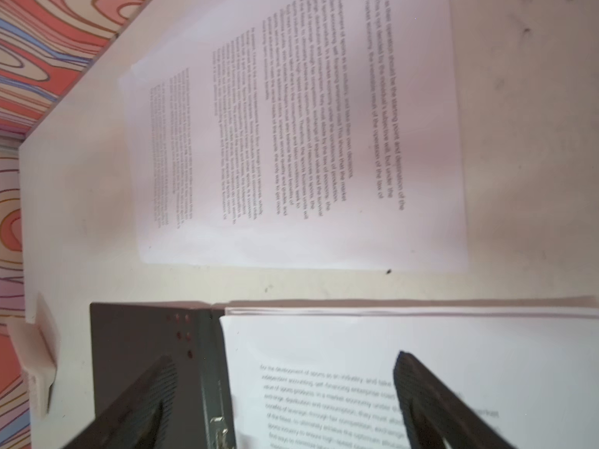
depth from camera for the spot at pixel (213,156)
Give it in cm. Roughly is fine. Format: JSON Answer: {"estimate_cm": 23}
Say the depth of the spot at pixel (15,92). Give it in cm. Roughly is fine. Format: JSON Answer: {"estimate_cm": 42}
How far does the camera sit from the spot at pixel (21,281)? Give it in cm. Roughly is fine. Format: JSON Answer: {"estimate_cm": 53}
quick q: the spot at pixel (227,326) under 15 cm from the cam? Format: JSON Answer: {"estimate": false}
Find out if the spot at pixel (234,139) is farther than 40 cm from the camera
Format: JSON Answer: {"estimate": false}
